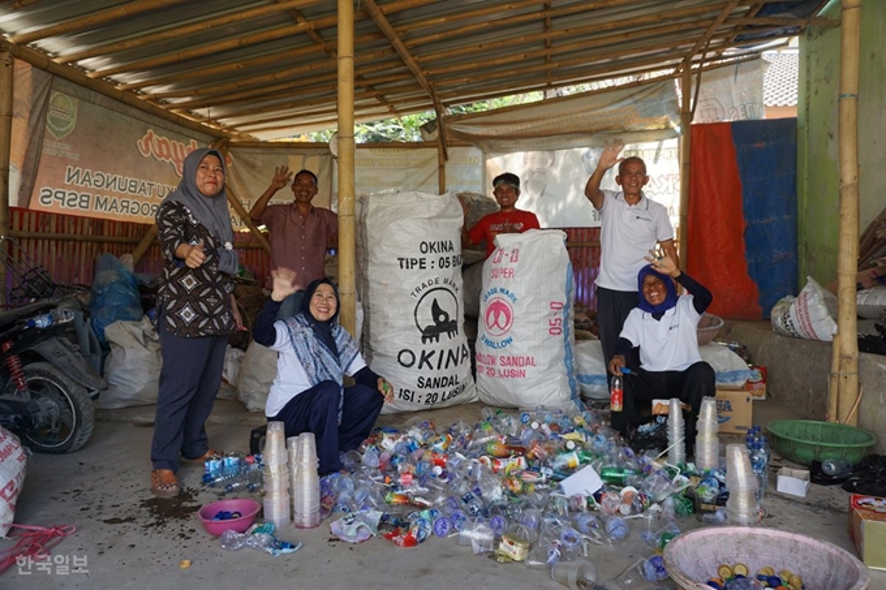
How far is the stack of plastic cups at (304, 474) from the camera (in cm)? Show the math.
Endpoints: (306, 432), (306, 528)
True size ≈ 35.6 cm
Size in pixels = 528 - 432 = 96 px
Focal length ≈ 660 px
Distance from the camera = focal length · true size / size in pixels = 660 · 35.6 / 96 = 244.8 cm
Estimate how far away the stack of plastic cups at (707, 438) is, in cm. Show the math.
Endpoints: (709, 396), (705, 470)
True size ≈ 31.6 cm
Size in pixels = √((709 - 705)² + (470 - 396)²) = 74 px
Distance from the camera = focal length · true size / size in pixels = 660 · 31.6 / 74 = 281.8 cm
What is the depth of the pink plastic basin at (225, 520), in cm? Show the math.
Endpoints: (199, 517), (260, 507)
True size ≈ 23.2 cm
Size in pixels = √((260 - 199)² + (517 - 507)²) = 62 px
Distance from the camera = focal length · true size / size in pixels = 660 · 23.2 / 62 = 247.0 cm
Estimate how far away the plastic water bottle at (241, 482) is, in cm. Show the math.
Endpoints: (225, 486), (262, 486)
True size ≈ 16.4 cm
Size in pixels = 262 - 225 = 37 px
Distance from the camera = focal length · true size / size in pixels = 660 · 16.4 / 37 = 292.5 cm
